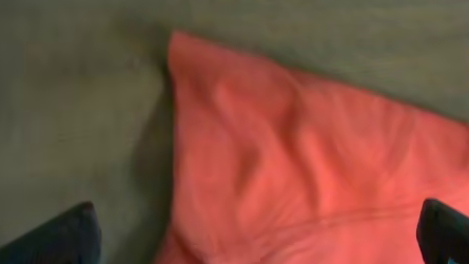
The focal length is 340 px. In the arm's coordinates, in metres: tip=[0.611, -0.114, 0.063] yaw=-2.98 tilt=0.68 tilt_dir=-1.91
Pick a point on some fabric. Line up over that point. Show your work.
Fabric: pixel (315, 161)
Spot straight below the gripper: (205, 188)
Error right in the image ~ 0.059 m
Error up in the image ~ 0.012 m
Image right, in the arm's axes = (cos(yaw), sin(yaw)) = (cos(-2.98), sin(-2.98)) = (-0.987, -0.161)
Image up, in the arm's axes = (-sin(yaw), cos(yaw)) = (0.161, -0.987)
Move = error right * image right + error up * image up = 0.059 * (-0.987, -0.161) + 0.012 * (0.161, -0.987) = (-0.056, -0.021) m
New position = tip + move = (0.611, -0.114) + (-0.056, -0.021) = (0.555, -0.135) m
Distance to move = sqrt((-0.056)**2 + (-0.021)**2) = 0.060 m
Lined up before moving (within 0.02 m)? 0.060 >= 0.02, so no
